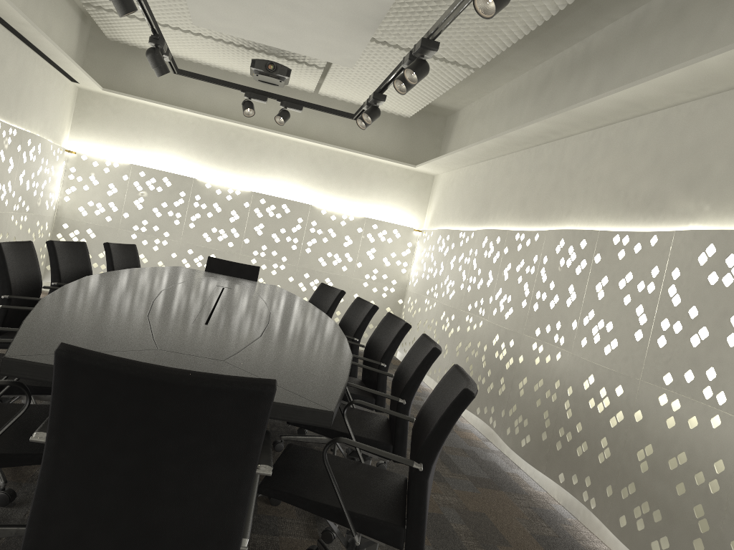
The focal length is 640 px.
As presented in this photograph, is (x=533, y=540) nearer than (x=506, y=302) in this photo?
Yes

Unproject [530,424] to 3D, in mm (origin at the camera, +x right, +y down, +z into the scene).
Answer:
(913, 833, 3543)

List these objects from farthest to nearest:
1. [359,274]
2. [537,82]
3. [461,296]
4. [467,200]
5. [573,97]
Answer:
[359,274] → [467,200] → [461,296] → [537,82] → [573,97]

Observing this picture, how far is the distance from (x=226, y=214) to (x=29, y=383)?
444 cm

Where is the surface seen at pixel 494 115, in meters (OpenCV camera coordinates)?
(1.09, -1.36, 5.43)

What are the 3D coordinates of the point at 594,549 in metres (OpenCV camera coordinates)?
(0.98, 1.18, 2.74)

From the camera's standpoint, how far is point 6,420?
1720mm

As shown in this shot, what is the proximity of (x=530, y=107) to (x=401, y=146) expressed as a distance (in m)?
2.31

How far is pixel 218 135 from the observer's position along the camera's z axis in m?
6.49

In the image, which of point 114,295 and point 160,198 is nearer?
point 114,295

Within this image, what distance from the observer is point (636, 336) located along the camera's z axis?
2.91 metres

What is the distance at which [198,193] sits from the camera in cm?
636

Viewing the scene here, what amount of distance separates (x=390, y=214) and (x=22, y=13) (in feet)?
12.8

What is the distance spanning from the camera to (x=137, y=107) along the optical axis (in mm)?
6328

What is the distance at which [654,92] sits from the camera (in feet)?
9.40

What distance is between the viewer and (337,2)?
2.96 metres

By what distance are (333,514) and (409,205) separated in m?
5.45

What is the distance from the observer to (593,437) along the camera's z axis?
295 centimetres

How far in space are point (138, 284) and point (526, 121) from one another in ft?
10.0

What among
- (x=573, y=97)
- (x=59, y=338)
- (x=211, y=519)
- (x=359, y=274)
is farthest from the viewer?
(x=359, y=274)

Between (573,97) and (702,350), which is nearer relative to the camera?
(702,350)

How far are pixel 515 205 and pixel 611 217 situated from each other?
129cm

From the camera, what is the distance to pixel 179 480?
1.26 meters
